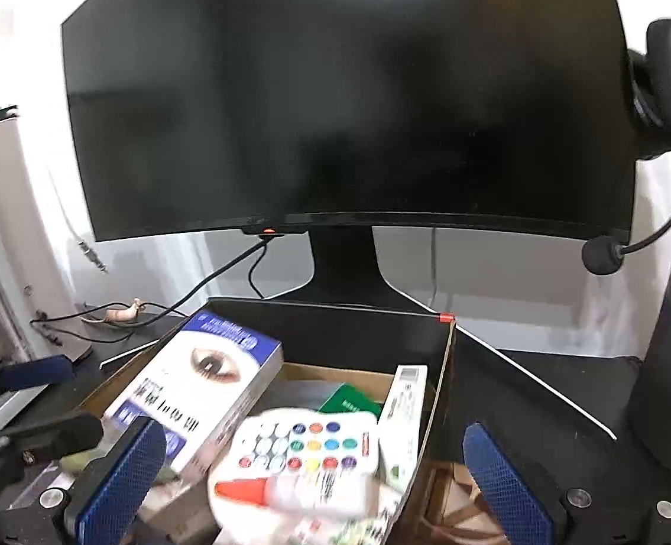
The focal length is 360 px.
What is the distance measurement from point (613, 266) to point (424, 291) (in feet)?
1.225

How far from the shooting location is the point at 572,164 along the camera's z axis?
217 mm

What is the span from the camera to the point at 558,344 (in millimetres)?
509

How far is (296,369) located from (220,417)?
0.507 feet

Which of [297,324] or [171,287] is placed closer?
[297,324]

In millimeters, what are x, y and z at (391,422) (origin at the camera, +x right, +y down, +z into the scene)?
(32, 81, 185)

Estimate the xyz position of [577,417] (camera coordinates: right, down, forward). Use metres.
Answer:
(0.228, 0.124, 0.262)

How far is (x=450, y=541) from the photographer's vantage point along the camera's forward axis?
19.2 cm

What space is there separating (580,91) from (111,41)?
0.477 meters

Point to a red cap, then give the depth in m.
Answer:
(243, 492), 0.167 m

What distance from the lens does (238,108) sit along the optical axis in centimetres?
30.1

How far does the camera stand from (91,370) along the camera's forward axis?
1.509 feet

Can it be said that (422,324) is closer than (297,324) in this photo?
Yes

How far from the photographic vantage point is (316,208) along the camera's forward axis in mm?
316

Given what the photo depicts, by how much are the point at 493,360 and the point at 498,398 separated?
0.048 m

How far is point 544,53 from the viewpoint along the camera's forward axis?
7.54 inches

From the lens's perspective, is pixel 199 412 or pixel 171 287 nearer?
pixel 199 412

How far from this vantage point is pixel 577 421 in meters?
0.261
